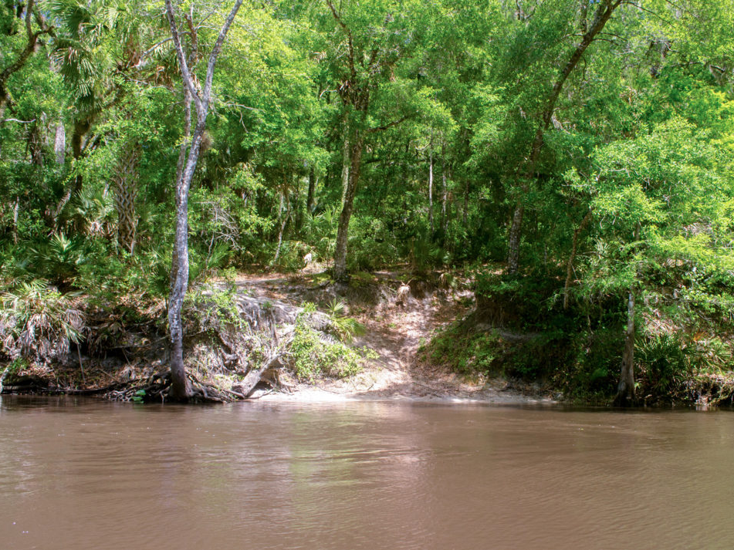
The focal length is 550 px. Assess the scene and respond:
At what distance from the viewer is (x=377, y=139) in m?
17.9

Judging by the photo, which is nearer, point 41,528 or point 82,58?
point 41,528

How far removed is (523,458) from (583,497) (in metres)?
1.46

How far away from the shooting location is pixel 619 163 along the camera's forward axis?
34.9ft

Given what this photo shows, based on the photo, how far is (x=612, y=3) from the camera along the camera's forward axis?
529 inches

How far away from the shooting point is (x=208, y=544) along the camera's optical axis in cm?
334

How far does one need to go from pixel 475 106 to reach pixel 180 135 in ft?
27.0

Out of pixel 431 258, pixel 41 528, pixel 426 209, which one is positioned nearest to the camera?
pixel 41 528

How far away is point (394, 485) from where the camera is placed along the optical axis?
476cm

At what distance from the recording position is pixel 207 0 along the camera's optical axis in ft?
37.3

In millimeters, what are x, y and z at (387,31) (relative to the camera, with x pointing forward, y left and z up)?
(14818, -567, 6614)

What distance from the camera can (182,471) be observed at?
515cm

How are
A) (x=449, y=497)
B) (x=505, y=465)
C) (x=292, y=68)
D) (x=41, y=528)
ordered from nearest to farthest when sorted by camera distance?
(x=41, y=528), (x=449, y=497), (x=505, y=465), (x=292, y=68)

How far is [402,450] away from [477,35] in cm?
1419

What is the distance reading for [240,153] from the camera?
1634 cm

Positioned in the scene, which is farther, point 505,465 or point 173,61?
point 173,61

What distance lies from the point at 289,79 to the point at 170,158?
12.3 ft

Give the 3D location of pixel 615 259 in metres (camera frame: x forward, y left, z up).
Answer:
(10.94, -4.98, 0.31)

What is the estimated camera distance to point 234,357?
1205 cm

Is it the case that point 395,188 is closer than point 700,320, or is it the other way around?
point 700,320

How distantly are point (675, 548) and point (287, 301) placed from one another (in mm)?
12747

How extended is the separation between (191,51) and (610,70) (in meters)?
10.4

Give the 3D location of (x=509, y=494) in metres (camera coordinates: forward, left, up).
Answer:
(4.54, -1.18, -1.83)
